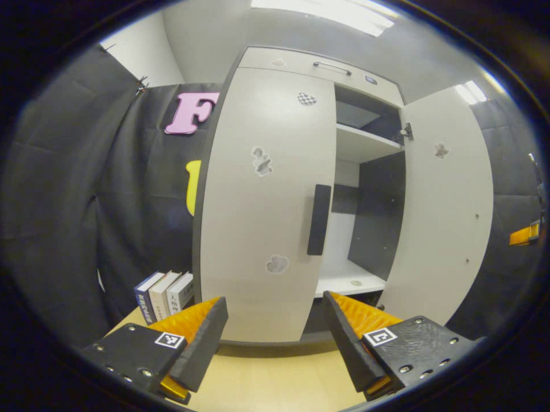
1. Tell me if the pale cabinet located at (x=301, y=189) is farther away than the spot at (x=156, y=176). (yes/no)
no
2. What's the distance from my viewpoint to the spot at (x=282, y=266)? Roughly is fine.
36cm
3. For this image, determine the depth of the spot at (x=382, y=195). Roughly is fine.
53cm
4. Estimate the distance from the camera to the spot at (x=134, y=186). Roughly is fine.
71cm
5. How far away does the spot at (x=349, y=177) sit from the point where this was shot? Roughly is fine.
68cm
6. Are the camera and the spot at (x=160, y=252) separated by more than 33cm? (yes/no)
yes
7. Determine the distance from the pale cabinet located at (x=301, y=189) to the spot at (x=278, y=273). Roughly is fine.
20cm
8. Distance from camera to the spot at (x=278, y=273): does it exceed 20cm? (yes/no)
yes
